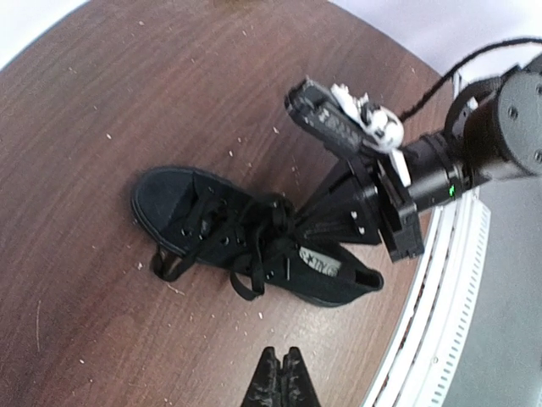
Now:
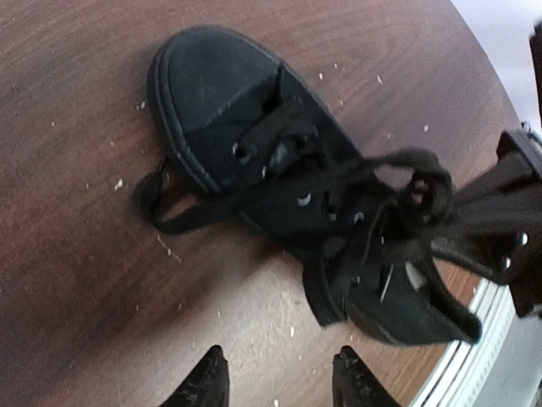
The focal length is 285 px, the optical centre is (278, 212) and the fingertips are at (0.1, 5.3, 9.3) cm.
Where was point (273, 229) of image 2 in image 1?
[216, 261]
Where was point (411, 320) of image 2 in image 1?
[318, 289]
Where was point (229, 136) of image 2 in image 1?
[178, 227]
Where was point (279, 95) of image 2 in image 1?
[196, 193]
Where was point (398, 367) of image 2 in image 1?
[358, 323]
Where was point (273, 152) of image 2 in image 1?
[200, 226]
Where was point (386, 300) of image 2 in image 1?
[292, 278]
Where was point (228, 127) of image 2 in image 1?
[176, 223]
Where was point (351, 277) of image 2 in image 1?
[259, 272]
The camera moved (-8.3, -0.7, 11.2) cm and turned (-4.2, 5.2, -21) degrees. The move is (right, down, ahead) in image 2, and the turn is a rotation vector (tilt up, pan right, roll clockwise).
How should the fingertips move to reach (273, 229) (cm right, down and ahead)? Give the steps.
Match in image 1: (216, 261)
Lens distortion: small
Without the rotation = (216, 261) rotated by (4.2, -5.2, 21) degrees = (179, 211)
Disparity in x = 179 − 273 = -94 px
Pixels from centre = 179 − 278 = -99 px
Depth = (focal length × move right − pixels from centre × move ahead) ÷ disparity = (285 × (-8.3) − (-99) × 11.2) ÷ (-94) = (-2365.5 − (-1108.8)) ÷ (-94) = -1256.7 ÷ (-94) = 13.4 cm
Right of the camera = (x − centre x) × depth ÷ focal length = (273 − 278) × 13.4 ÷ 285 = -0.2 cm
Down from the camera = (y − centre y) × depth ÷ focal length = (229 − 212) × 13.4 ÷ 285 = 0.8 cm
From the fingertips = (right, down, depth) − fingertips = (-0.2, 0.8, 13.4) − (0.1, 5.3, 9.3) = (-0.3, -4.5, 4.1) cm
Is that point where the fingertips would close? no
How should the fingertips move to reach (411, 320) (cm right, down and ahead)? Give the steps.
Match in image 1: (318, 289)
Lens distortion: too large to triangulate
Depth by eye ≈ 14.1 cm
Right of the camera ≈ 7.5 cm
Down from the camera ≈ 6.0 cm
From the fingertips = (right, down, depth) − fingertips = (7.5, 6.0, 14.1) − (0.1, 5.3, 9.3) = (7.4, 0.7, 4.8) cm
Is that point where the fingertips would close? no
